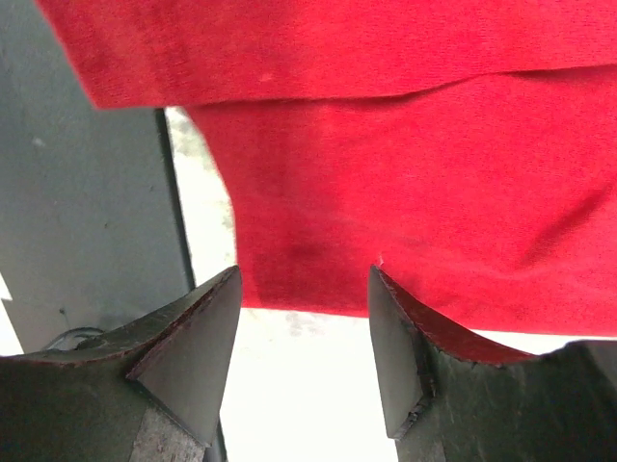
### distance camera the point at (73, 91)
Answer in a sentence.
Looking through the camera, the point at (73, 91) is about 16.0 cm away.

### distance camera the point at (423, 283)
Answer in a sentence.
Looking through the camera, the point at (423, 283) is about 16.4 cm away.

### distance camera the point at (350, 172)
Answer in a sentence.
Looking through the camera, the point at (350, 172) is about 14.9 cm away.

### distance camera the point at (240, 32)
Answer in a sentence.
Looking through the camera, the point at (240, 32) is about 13.2 cm away.

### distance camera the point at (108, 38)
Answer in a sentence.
Looking through the camera, the point at (108, 38) is about 14.5 cm away.

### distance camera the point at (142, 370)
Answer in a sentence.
Looking through the camera, the point at (142, 370) is about 6.7 cm away.

